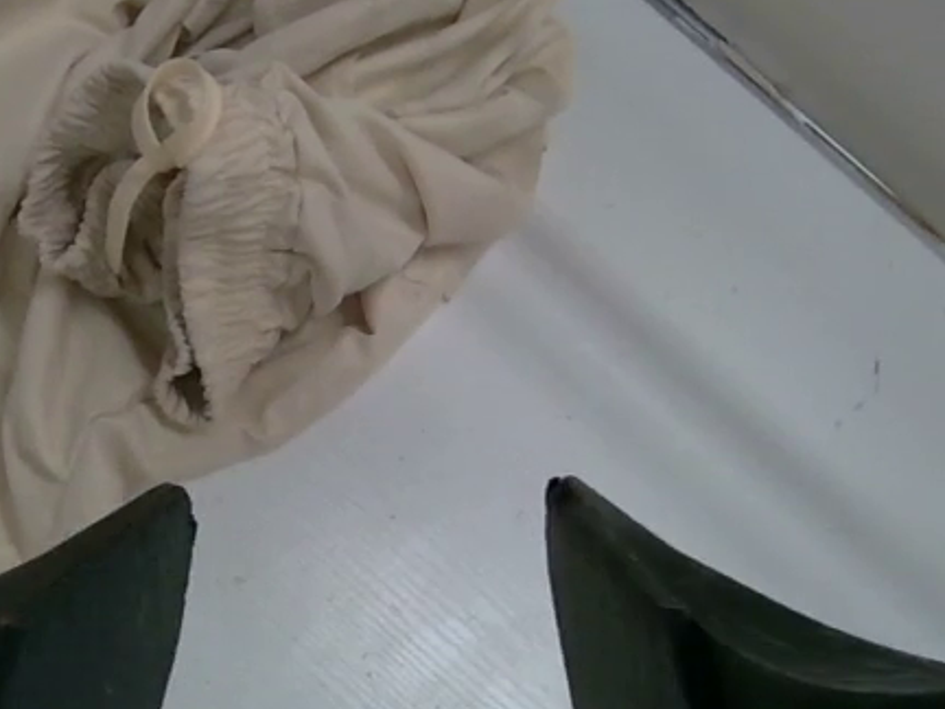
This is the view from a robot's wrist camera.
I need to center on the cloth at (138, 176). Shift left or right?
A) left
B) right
A

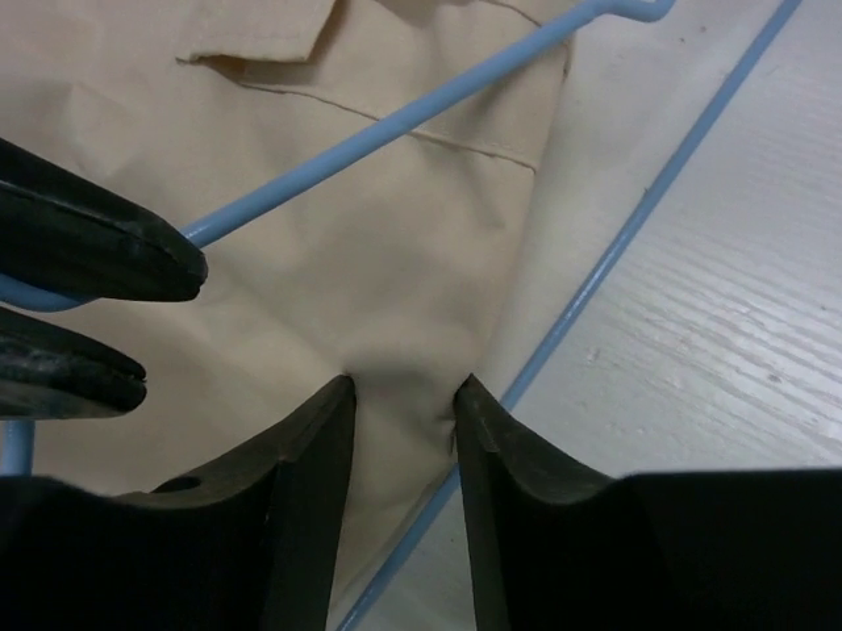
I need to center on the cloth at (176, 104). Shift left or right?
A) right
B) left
B

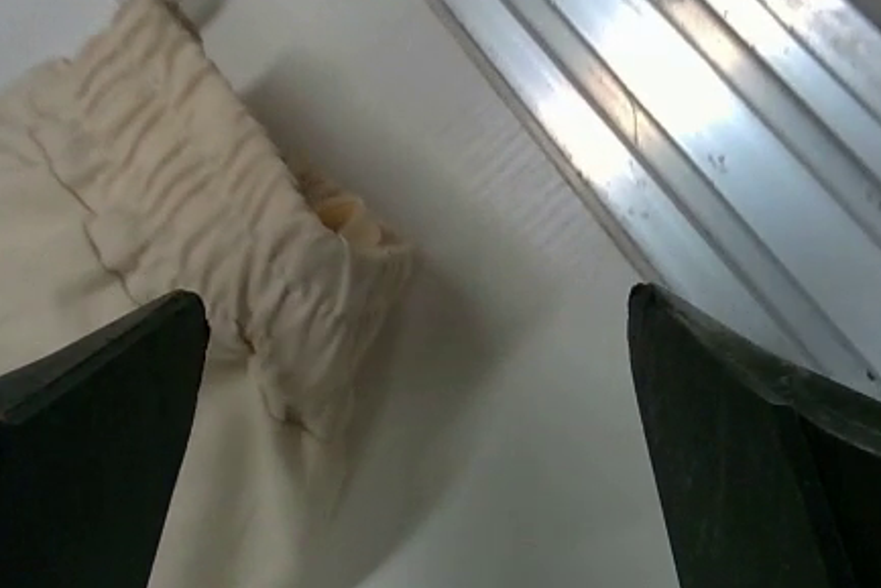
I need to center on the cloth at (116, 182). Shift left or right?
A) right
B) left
B

